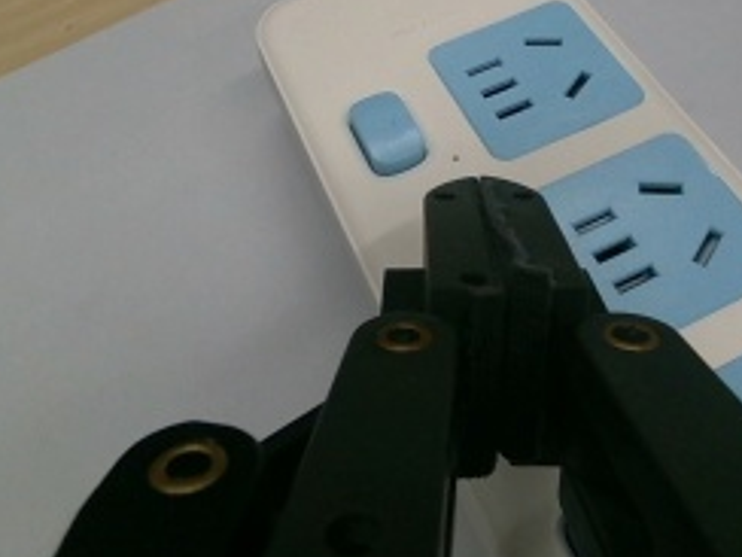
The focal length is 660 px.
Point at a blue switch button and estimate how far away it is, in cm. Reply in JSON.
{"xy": [390, 135], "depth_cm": 13.0}
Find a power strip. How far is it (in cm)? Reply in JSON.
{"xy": [451, 68], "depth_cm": 14.0}
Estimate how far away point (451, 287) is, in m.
0.08
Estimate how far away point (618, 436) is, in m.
0.06
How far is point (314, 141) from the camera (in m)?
0.13
